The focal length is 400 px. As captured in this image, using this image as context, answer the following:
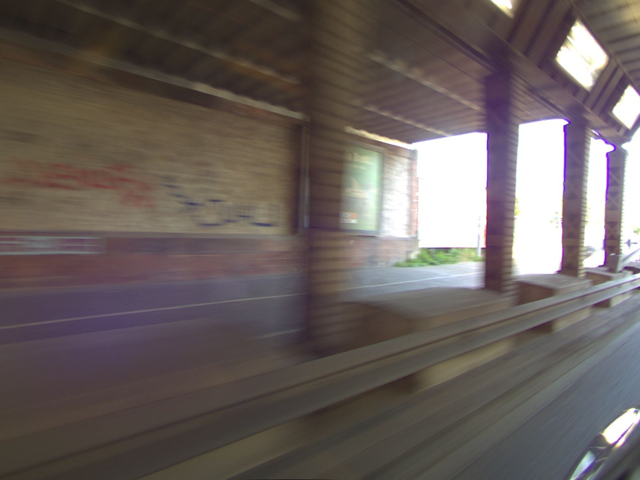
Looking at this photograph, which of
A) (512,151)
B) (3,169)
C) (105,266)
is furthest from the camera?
(105,266)

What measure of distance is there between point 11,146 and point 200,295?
4.11 metres

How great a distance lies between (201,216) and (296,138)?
6429mm

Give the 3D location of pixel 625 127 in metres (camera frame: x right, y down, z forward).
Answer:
(7.24, -2.59, 9.96)

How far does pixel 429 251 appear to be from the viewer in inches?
636

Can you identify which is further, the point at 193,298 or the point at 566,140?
the point at 566,140

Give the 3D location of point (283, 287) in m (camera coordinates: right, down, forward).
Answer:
(-0.79, 0.96, 8.42)

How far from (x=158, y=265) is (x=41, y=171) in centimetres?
273

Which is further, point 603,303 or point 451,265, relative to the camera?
point 451,265

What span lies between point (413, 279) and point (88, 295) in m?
7.47

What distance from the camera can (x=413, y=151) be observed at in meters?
15.0

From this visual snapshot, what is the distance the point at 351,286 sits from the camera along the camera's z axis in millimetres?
8994

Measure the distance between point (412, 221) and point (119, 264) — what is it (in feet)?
34.6

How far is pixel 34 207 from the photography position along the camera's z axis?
22.3 ft

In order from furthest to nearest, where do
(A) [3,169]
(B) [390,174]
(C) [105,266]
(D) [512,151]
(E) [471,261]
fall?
1. (E) [471,261]
2. (B) [390,174]
3. (C) [105,266]
4. (A) [3,169]
5. (D) [512,151]

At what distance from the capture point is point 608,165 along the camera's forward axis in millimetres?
10493

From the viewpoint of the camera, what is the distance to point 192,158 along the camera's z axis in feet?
29.1

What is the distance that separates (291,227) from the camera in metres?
11.0

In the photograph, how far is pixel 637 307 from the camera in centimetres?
811

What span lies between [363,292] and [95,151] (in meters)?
5.97

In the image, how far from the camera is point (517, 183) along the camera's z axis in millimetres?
5515

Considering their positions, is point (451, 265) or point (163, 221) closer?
point (163, 221)

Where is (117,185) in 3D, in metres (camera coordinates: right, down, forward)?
(-4.10, -1.06, 7.74)
